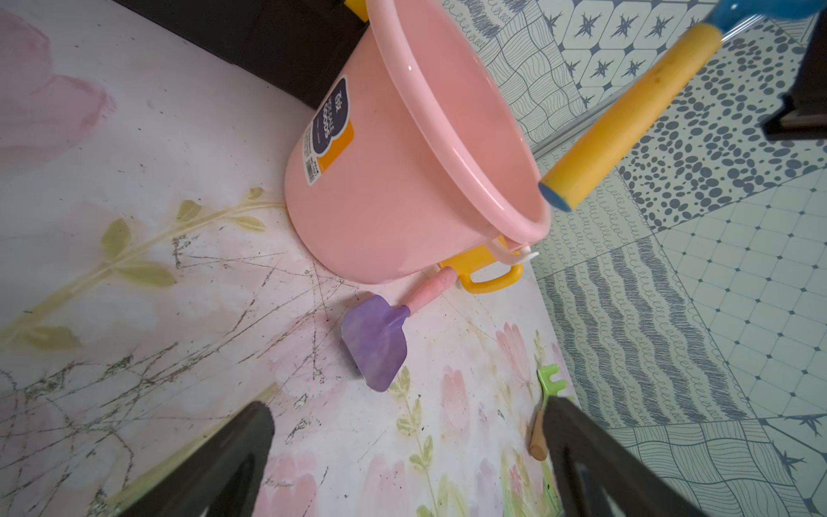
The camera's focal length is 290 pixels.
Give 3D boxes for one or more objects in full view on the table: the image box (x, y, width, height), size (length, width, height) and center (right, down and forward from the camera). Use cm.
- purple toy shovel: [342, 267, 115, 125], [16.7, 7.0, 2.0], [-1.2, 6.0, 32.8] cm

